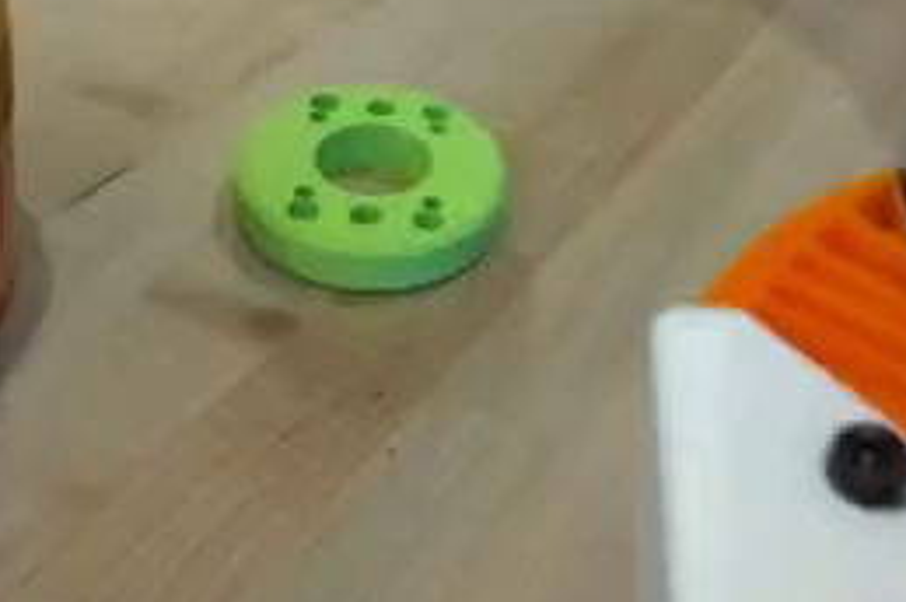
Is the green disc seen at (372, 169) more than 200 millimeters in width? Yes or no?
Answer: no
